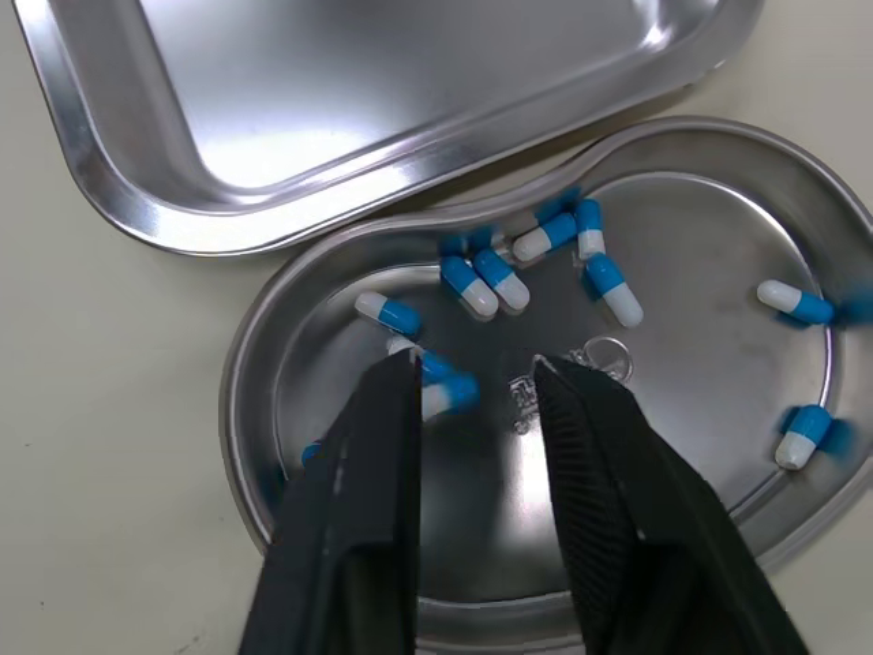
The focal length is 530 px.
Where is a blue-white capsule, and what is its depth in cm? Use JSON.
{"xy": [398, 317], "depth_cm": 14.8}
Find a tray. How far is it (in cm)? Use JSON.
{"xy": [228, 126], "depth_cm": 17.0}
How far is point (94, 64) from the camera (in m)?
0.15
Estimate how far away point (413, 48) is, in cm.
17.6
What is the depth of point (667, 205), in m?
0.16
